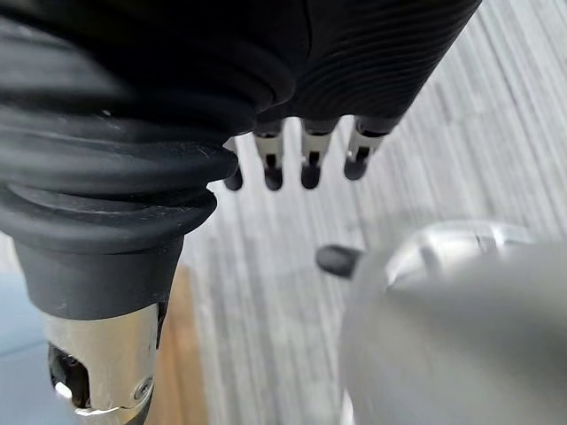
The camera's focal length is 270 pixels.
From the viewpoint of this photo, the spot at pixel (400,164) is 57.3 cm away.
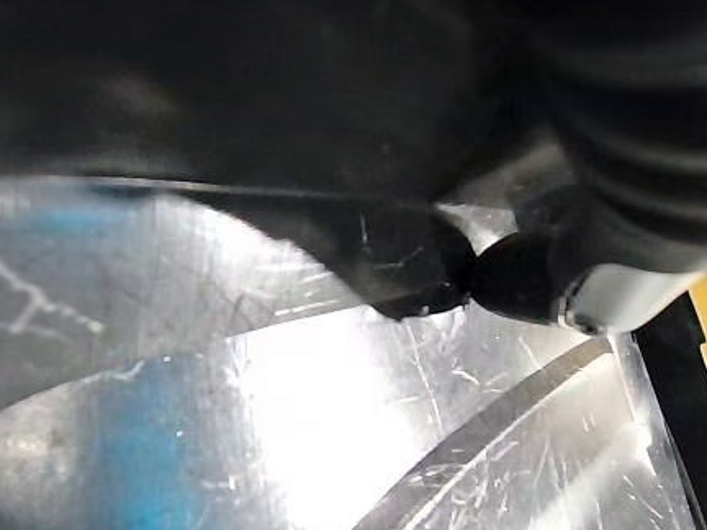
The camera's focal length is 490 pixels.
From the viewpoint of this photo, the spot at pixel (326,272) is 8.5 cm away.
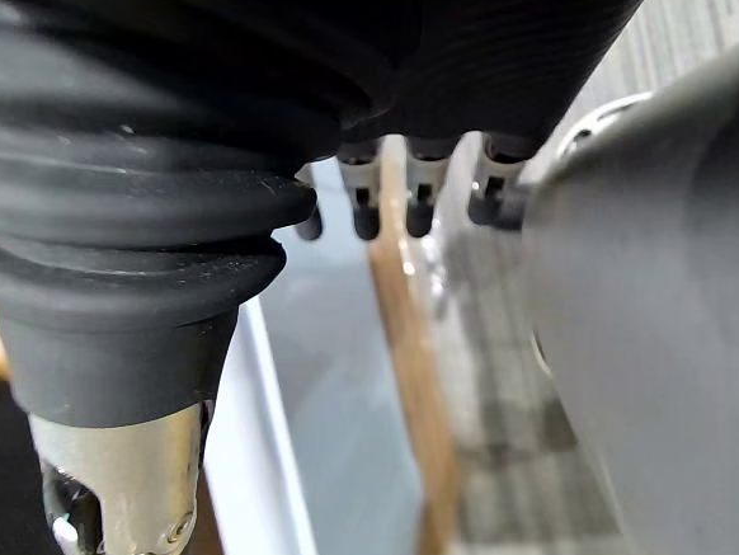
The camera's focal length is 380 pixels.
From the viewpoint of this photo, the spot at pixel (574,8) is 6.2 cm away.
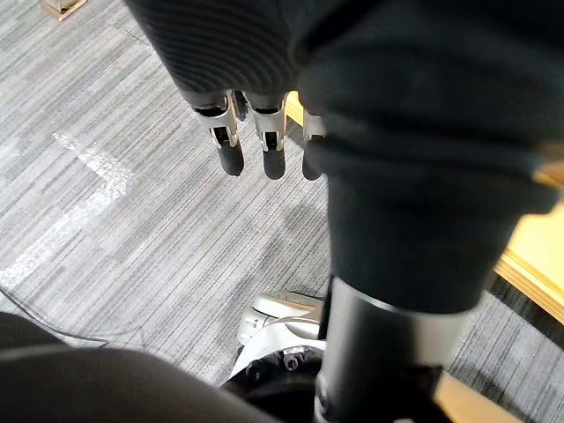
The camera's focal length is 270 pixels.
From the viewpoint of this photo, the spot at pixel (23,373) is 6.3 cm away.
